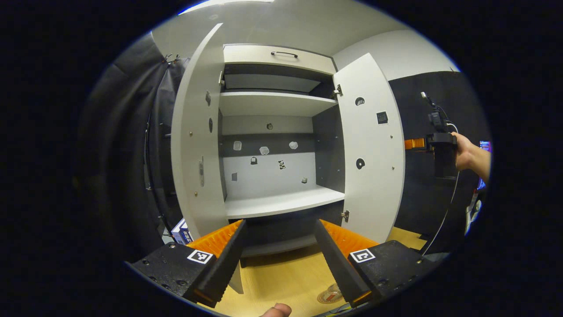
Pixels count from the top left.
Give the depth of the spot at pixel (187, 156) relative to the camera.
0.155m
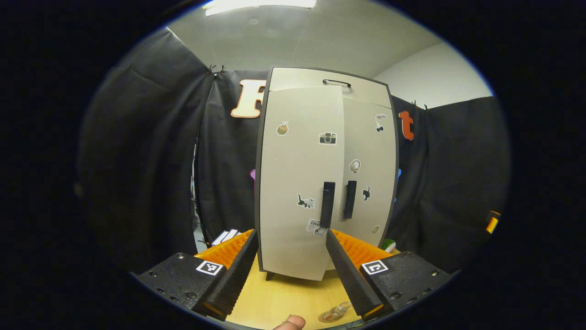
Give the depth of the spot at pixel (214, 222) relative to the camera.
0.741m
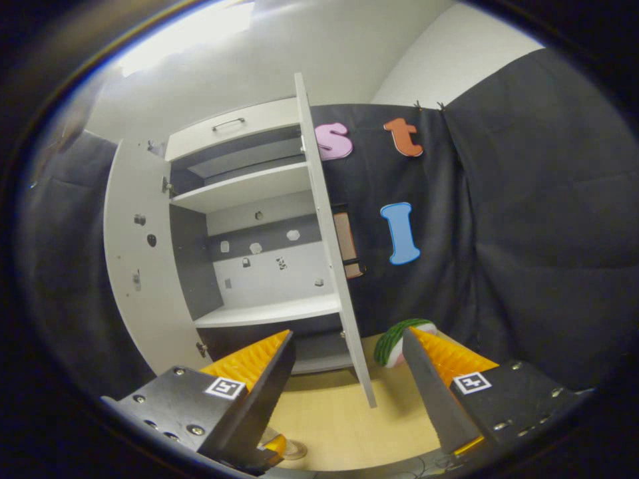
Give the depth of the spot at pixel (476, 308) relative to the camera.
0.933m
